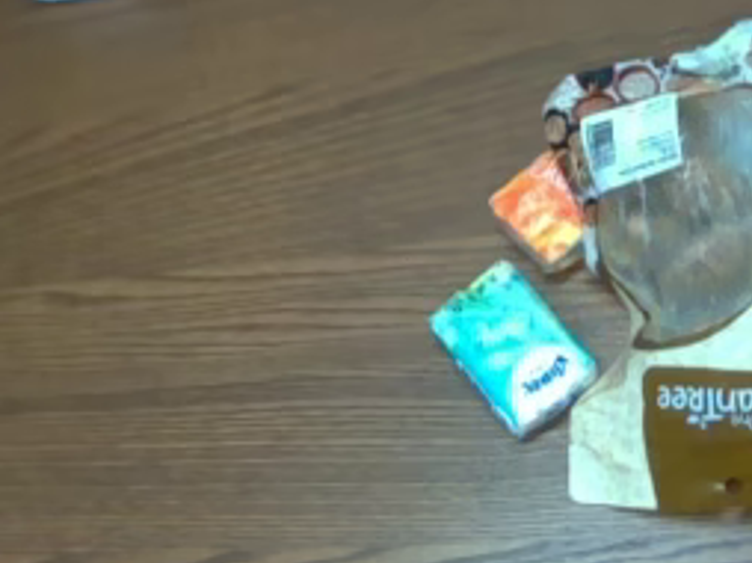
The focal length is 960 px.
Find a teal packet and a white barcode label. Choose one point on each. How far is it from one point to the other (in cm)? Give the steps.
Teal packet: at (510, 345), depth ≈ 46.9 cm
White barcode label: at (629, 137), depth ≈ 44.7 cm
Offset in the image plane ≈ 11.1 cm
Depth offset = 46.9 − 44.7 = 2.2 cm
Straight-line distance = √(offset in the image plane² + depth offset²) = √(11.1² + 2.2²) = 11.3 cm
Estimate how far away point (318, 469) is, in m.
0.503
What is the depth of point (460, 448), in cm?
48.6
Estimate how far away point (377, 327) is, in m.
0.524
